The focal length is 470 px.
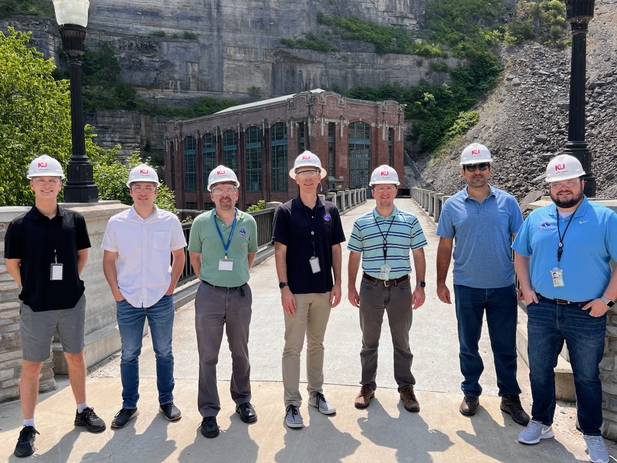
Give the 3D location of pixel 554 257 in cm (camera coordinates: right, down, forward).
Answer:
(194, 21, 376)

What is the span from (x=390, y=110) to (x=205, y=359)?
42618mm

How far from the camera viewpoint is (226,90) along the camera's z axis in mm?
68948

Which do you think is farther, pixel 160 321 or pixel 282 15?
pixel 282 15

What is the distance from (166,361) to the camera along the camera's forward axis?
14.3 ft

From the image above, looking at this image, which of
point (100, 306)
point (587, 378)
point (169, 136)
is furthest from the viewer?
point (169, 136)

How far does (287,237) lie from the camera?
4.30 m

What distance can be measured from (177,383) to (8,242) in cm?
231

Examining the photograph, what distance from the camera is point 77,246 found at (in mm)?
4164

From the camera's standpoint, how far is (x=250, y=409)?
4.35 m

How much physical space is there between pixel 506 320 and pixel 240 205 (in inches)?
1815

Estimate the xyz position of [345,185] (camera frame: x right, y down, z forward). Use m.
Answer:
(3.23, -4.04, 41.49)

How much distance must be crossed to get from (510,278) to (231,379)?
271 cm

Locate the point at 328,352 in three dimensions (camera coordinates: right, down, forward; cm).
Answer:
(25, 153, 599)

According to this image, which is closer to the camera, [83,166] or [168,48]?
[83,166]

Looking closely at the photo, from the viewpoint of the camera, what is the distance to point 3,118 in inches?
604

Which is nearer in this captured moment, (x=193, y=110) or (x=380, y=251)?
(x=380, y=251)

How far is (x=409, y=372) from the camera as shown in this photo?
4.55 metres

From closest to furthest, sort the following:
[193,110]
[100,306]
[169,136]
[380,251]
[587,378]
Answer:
[587,378], [380,251], [100,306], [169,136], [193,110]

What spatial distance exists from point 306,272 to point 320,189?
3303 centimetres

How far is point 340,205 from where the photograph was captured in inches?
1058

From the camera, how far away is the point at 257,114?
43.6 m

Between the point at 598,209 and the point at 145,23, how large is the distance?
75769 mm
